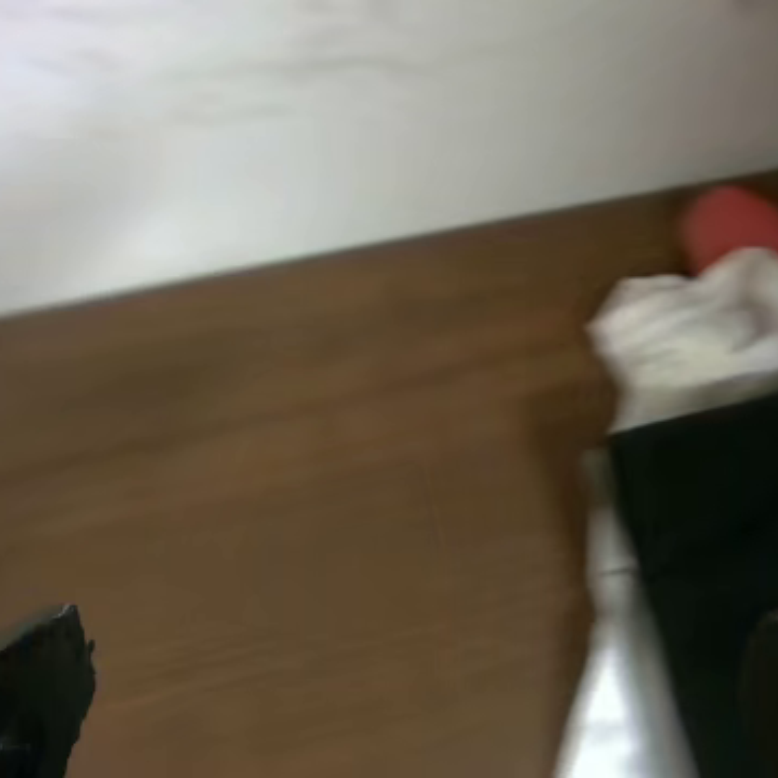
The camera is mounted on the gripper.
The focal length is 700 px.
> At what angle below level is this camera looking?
60°
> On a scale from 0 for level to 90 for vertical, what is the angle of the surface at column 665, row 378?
31°
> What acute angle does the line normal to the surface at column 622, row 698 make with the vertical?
6°
